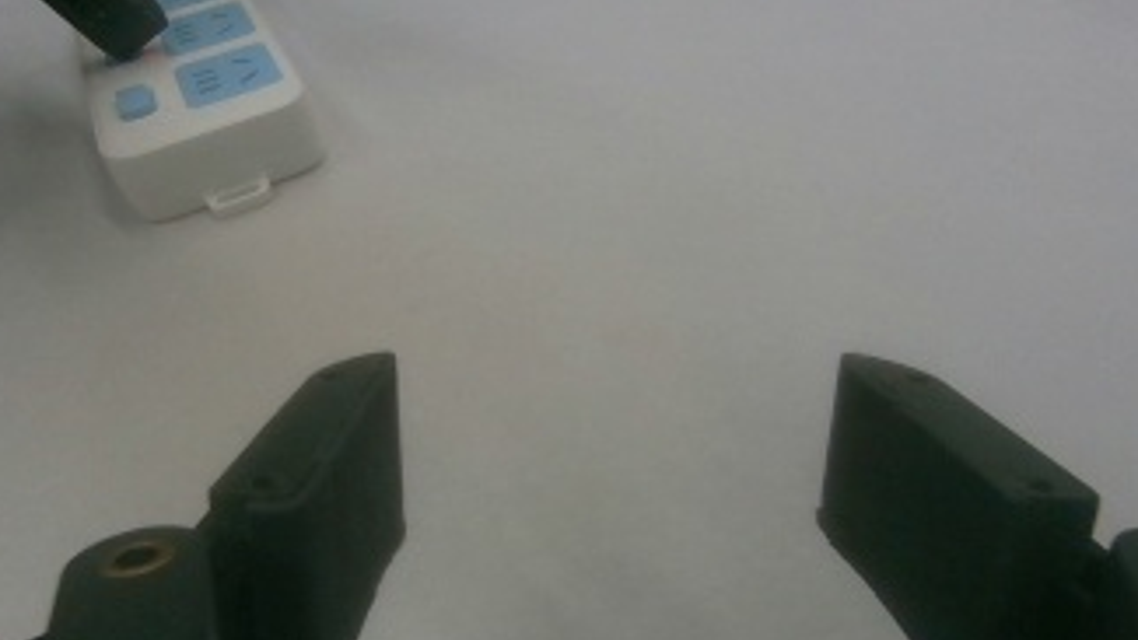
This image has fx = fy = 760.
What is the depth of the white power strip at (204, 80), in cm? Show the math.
Actual size ≈ 6.6 cm
Endpoints: (95, 135), (273, 46)
Size in the image = √((273 − 95)² + (135 − 46)²) = 199 px
Depth = focal length × actual size ÷ size in the image = 760 × 6.6 ÷ 199 = 25.2 cm
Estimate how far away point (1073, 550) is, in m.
0.068
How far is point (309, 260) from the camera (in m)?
0.240
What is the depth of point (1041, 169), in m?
0.246
